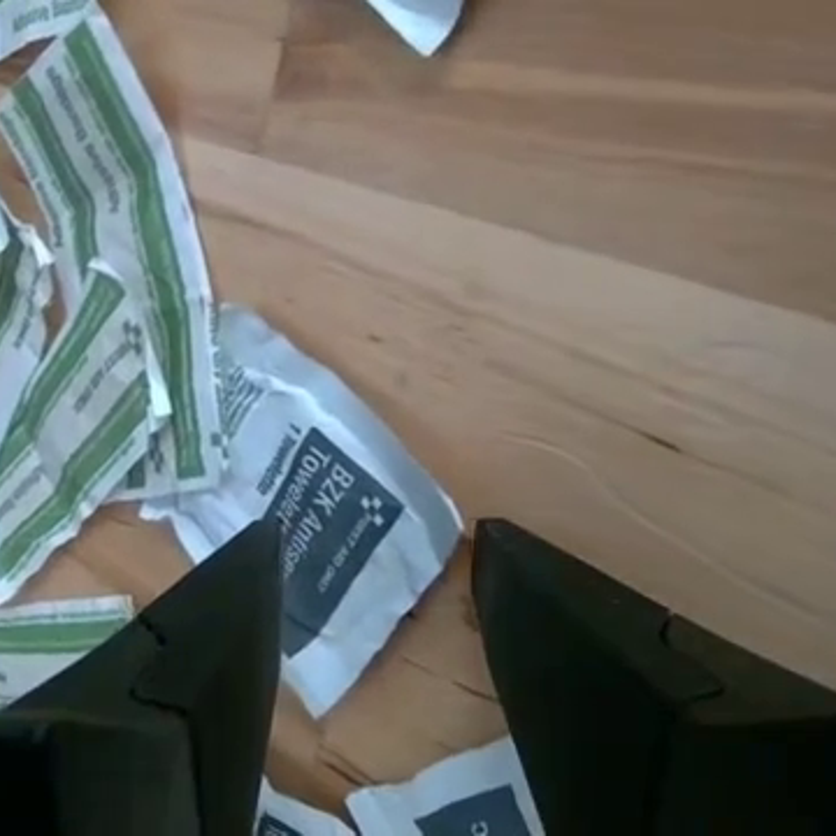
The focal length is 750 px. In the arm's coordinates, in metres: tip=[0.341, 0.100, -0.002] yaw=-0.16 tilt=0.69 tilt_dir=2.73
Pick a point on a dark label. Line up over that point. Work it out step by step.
Dark label: pixel (340, 546)
Going straight down, the gripper lands at: (412, 536)
Offset right in the picture ≈ -0.014 m
Offset up in the picture ≈ -0.004 m
Picture right, in the arm's axes = (cos(yaw), sin(yaw)) = (cos(-0.16), sin(-0.16)) = (0.987, -0.159)
Picture up, in the arm's axes = (-sin(yaw), cos(yaw)) = (0.159, 0.987)
Move = offset right × picture right + offset up × picture up = -0.014 × (0.987, -0.159) + (-0.004) × (0.159, 0.987) = (-0.014, -0.002) m
Goal = tip + move = (0.341, 0.100) + (-0.014, -0.002) = (0.327, 0.098) m
Distance to move = √((-0.014)² + (-0.002)²) = 0.014 m
Lined up already (within 0.02 m)? 0.014 < 0.02, so yes
